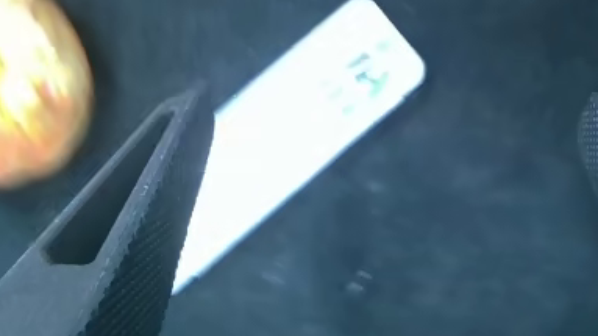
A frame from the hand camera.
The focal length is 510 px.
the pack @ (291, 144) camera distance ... 7.1 inches
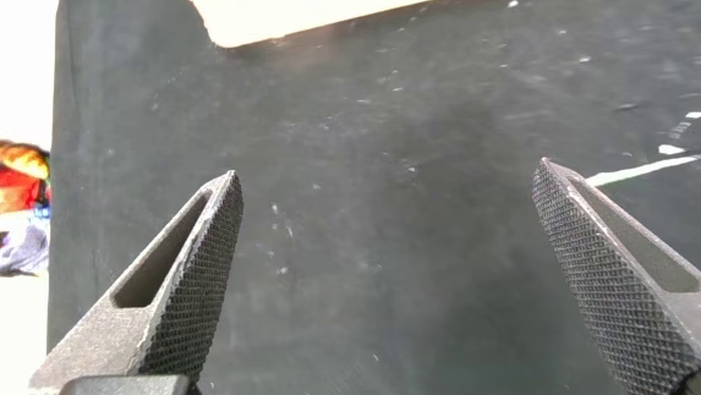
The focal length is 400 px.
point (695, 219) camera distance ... 12.2 inches
